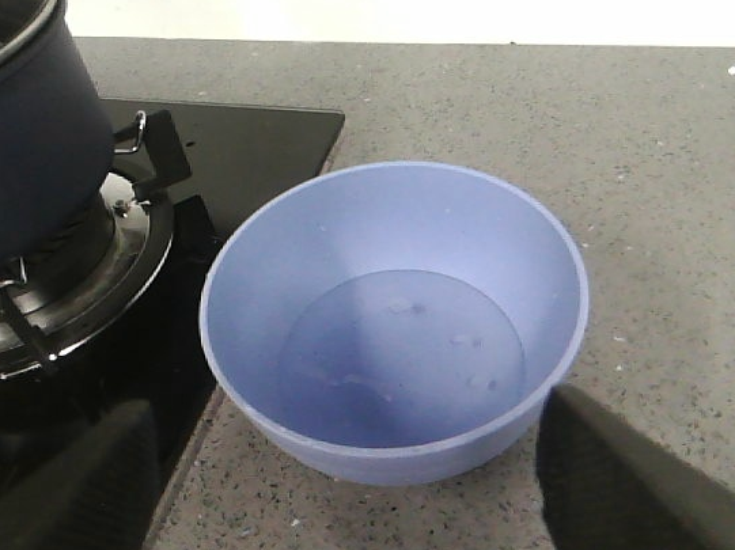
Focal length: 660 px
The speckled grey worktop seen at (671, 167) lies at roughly 15.3 inches from the camera.
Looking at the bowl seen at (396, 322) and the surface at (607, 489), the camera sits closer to the surface at (607, 489).
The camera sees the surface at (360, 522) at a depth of 10.5 inches.
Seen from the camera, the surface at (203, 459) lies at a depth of 11.6 inches.
